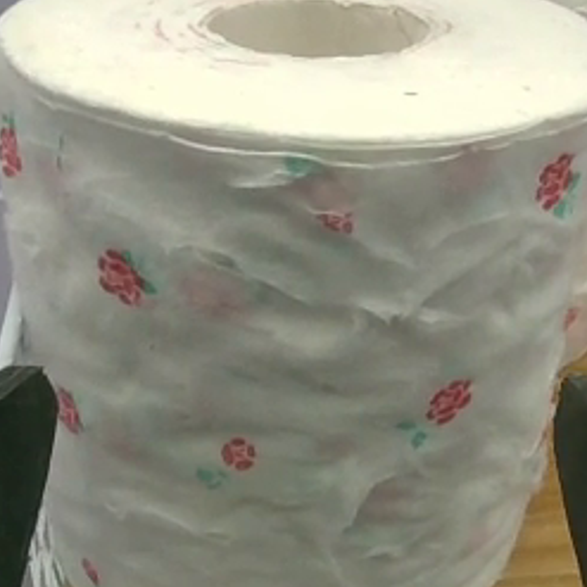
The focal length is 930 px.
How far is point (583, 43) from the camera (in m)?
0.166
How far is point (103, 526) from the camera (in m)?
0.174
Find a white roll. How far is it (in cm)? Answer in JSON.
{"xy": [298, 212], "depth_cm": 13.1}
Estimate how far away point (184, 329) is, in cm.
14.3
